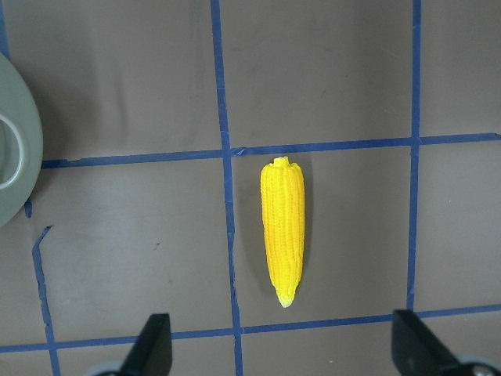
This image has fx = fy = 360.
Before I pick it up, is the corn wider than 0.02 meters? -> yes
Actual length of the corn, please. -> 0.190 meters
